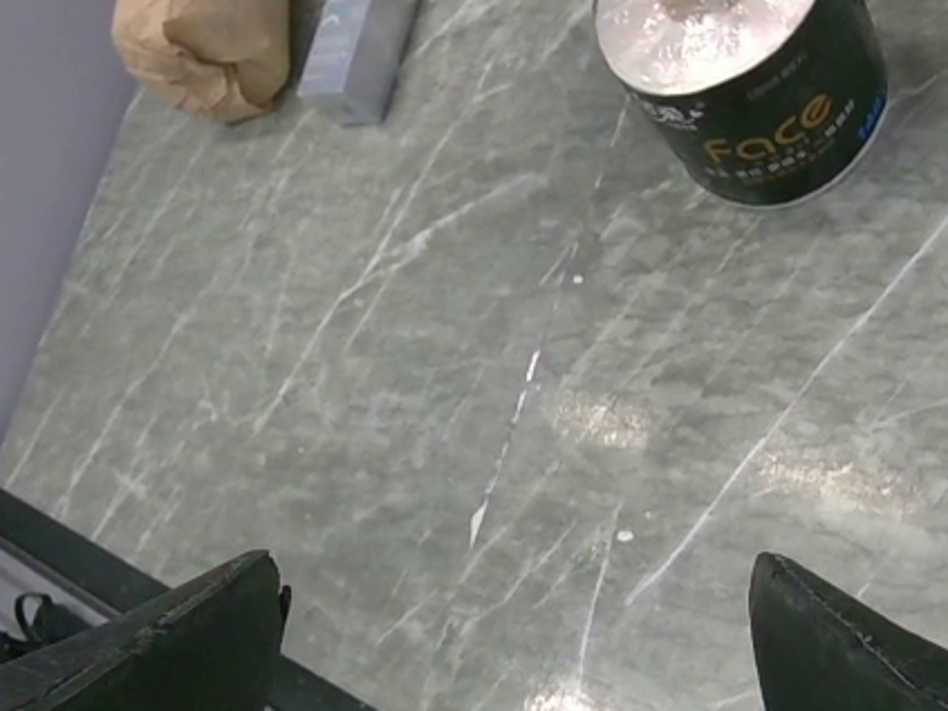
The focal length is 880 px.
Gripper needs to go left or right to reach the black-wrapped paper towel roll at <738, 34>?
Right, no doubt.

Robot self-check: advance 10 centimetres in gripper direction; still short of the black-wrapped paper towel roll at <738, 34>?
yes

